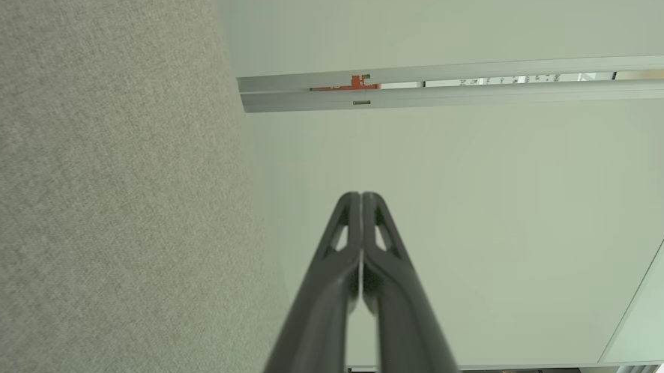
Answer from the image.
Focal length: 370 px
Checking the surface at x=14, y=117 against the surface at x=300, y=223, the one with less depth is the surface at x=14, y=117.
The distance of the surface at x=300, y=223 from the surface at x=449, y=22 is about 56 cm.
The surface at x=101, y=34 is at a depth of 20 cm.
The camera is separated from the surface at x=275, y=165 by 84 cm.
